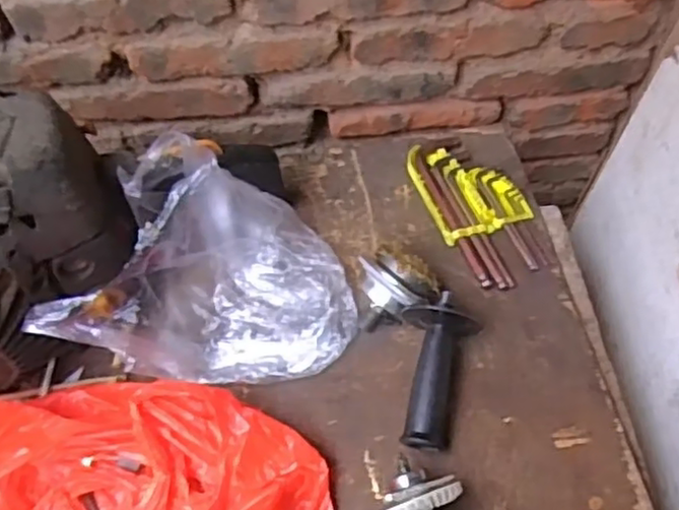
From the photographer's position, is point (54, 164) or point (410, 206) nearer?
point (54, 164)

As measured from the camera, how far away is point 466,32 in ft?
2.542

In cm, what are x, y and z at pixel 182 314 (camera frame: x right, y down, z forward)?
(-14.0, 5.3, 60.7)

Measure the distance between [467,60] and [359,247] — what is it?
1.014 ft

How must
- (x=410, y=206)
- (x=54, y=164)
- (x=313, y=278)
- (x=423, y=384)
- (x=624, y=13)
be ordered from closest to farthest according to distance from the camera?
1. (x=54, y=164)
2. (x=423, y=384)
3. (x=313, y=278)
4. (x=410, y=206)
5. (x=624, y=13)

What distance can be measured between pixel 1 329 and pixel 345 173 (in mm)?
346

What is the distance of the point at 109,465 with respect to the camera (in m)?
0.541

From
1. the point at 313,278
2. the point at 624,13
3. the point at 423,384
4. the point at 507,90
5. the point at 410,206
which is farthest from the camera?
the point at 507,90

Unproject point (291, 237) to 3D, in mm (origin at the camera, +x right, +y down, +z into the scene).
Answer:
(-44, -17, 635)

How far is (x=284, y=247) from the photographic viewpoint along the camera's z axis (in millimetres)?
618

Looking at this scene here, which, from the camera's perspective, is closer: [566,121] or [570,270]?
[570,270]

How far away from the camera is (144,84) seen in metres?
0.802

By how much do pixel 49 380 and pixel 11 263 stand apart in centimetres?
13.3

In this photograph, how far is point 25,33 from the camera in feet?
2.359

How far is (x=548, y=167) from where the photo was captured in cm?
100.2

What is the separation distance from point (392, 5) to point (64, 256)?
432 mm

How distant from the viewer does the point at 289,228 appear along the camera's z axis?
63.4 centimetres

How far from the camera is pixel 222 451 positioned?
1.651ft

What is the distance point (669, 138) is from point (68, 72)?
2.047 ft

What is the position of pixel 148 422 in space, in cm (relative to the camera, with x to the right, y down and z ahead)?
(-14.2, 12.4, 50.8)

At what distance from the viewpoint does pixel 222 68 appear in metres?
0.774

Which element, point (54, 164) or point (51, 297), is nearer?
point (54, 164)
